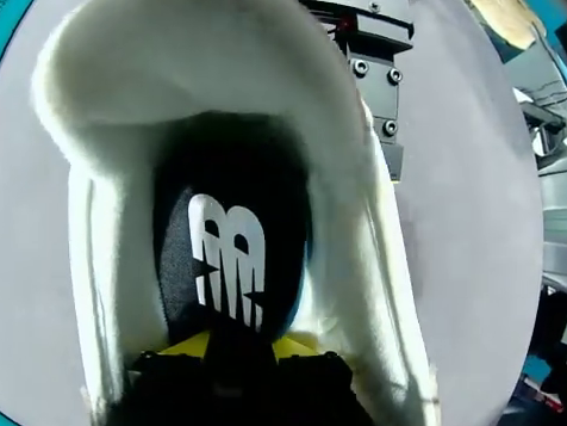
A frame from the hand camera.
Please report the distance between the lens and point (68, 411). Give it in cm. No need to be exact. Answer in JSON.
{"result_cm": 10}
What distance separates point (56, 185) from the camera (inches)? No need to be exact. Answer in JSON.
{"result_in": 5}
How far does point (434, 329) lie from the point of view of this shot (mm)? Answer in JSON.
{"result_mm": 143}
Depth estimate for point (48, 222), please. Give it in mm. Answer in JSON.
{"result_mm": 116}
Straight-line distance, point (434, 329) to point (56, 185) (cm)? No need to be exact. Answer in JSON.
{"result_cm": 28}
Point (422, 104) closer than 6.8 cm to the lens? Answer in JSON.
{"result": false}
